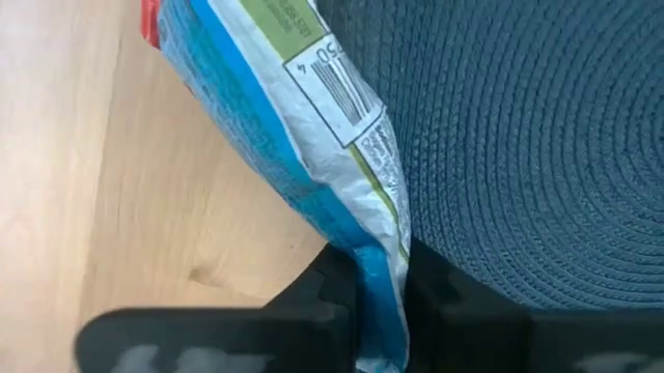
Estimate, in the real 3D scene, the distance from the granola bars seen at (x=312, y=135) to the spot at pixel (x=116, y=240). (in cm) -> 13.3 cm
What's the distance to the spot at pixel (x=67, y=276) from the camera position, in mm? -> 157 mm
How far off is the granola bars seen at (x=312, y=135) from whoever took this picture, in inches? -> 2.6 in
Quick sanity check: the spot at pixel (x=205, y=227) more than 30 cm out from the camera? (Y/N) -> N
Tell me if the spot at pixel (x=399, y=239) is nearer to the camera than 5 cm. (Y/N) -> N
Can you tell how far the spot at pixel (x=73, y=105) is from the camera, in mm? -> 134 mm
